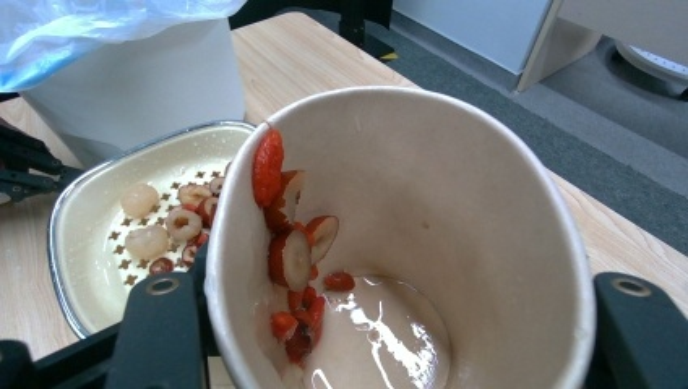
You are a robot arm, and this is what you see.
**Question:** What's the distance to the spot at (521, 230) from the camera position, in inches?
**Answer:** 3.4in or so.

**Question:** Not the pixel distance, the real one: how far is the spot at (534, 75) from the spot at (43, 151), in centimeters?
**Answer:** It comes to 165.8cm.

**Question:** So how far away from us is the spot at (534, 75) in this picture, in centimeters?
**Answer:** Somewhere near 148.4cm.

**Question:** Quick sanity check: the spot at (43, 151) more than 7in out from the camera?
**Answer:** yes

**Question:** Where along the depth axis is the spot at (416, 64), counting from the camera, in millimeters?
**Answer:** It's 1652mm away.

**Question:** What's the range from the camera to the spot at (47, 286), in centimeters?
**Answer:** The depth is 31.3cm.

